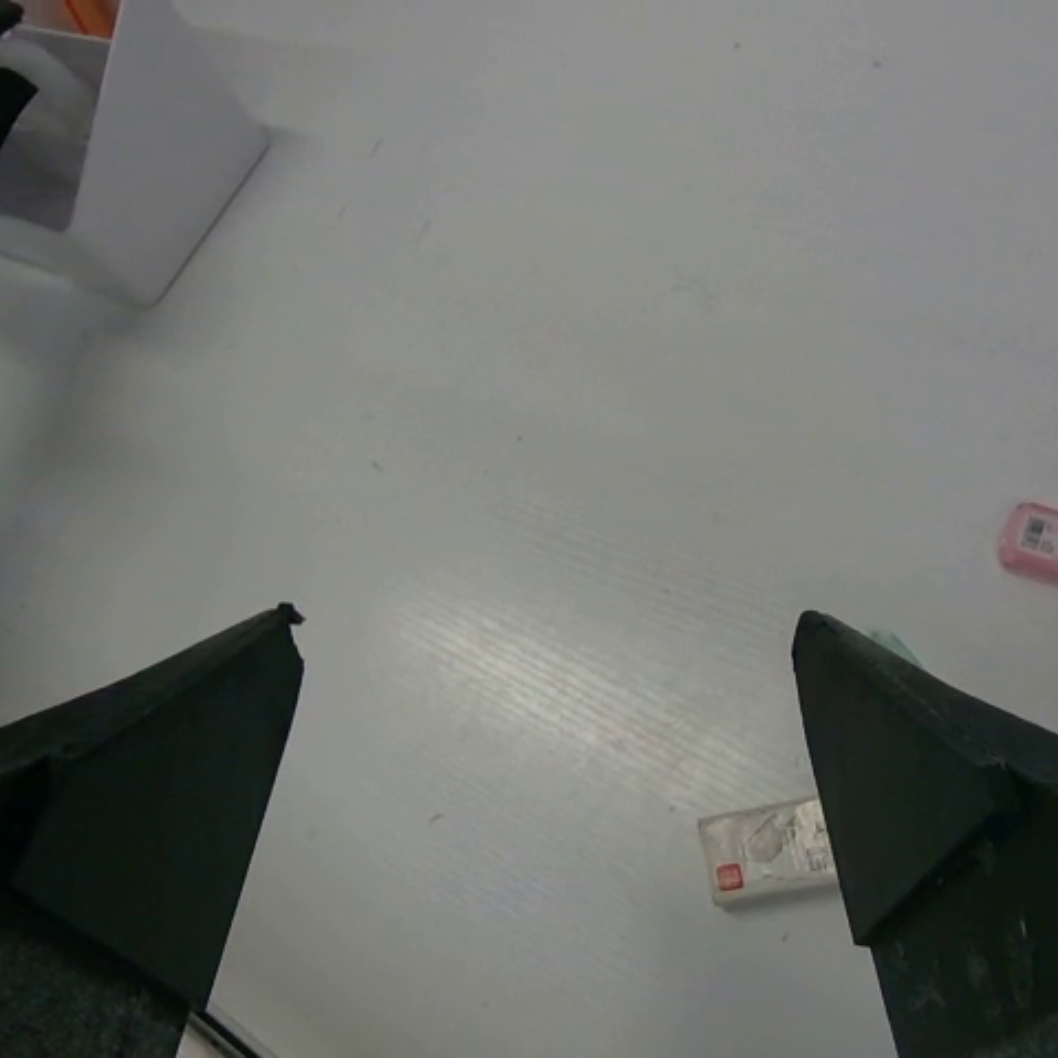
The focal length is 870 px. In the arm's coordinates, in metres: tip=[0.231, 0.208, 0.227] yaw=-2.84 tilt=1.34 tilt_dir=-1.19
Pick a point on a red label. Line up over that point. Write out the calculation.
Red label: pixel (730, 876)
Where the gripper would land: (728, 804)
Error right in the picture ≈ 0.001 m
Error up in the picture ≈ -0.027 m
Picture right, in the arm's axes = (cos(yaw), sin(yaw)) = (cos(-2.84), sin(-2.84)) = (-0.955, -0.297)
Picture up, in the arm's axes = (-sin(yaw), cos(yaw)) = (0.297, -0.955)
Move = error right × picture right + error up × picture up = 0.001 × (-0.955, -0.297) + (-0.027) × (0.297, -0.955) = (-0.009, 0.025) m
New position = tip + move = (0.231, 0.208) + (-0.009, 0.025) = (0.222, 0.233) m
Distance to move = √((-0.009)² + 0.025²) = 0.027 m
Lined up before the move (within 0.02 m)? 0.027 ≥ 0.02, so no
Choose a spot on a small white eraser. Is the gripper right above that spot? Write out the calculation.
Small white eraser: pixel (770, 849)
Where the gripper would land: (728, 804)
Error right in the picture ≈ 0.016 m
Error up in the picture ≈ -0.017 m
Picture right, in the arm's axes = (cos(yaw), sin(yaw)) = (cos(-2.84), sin(-2.84)) = (-0.955, -0.297)
Picture up, in the arm's axes = (-sin(yaw), cos(yaw)) = (0.297, -0.955)
Move = error right × picture right + error up × picture up = 0.016 × (-0.955, -0.297) + (-0.017) × (0.297, -0.955) = (-0.020, 0.011) m
New position = tip + move = (0.231, 0.208) + (-0.020, 0.011) = (0.211, 0.219) m
Distance to move = √((-0.020)² + 0.011²) = 0.023 m
Lined up (within 0.02 m)? 0.023 ≥ 0.02, so no
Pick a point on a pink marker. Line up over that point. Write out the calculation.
Pink marker: pixel (1050, 545)
Where the gripper would land: (728, 804)
Error right in the picture ≈ 0.128 m
Error up in the picture ≈ 0.086 m
Picture right, in the arm's axes = (cos(yaw), sin(yaw)) = (cos(-2.84), sin(-2.84)) = (-0.955, -0.297)
Picture up, in the arm's axes = (-sin(yaw), cos(yaw)) = (0.297, -0.955)
Move = error right × picture right + error up × picture up = 0.128 × (-0.955, -0.297) + 0.086 × (0.297, -0.955) = (-0.097, -0.120) m
New position = tip + move = (0.231, 0.208) + (-0.097, -0.120) = (0.134, 0.088) m
Distance to move = √((-0.097)² + (-0.120)²) = 0.154 m
Lined up before the move (within 0.02 m)? 0.154 ≥ 0.02, so no
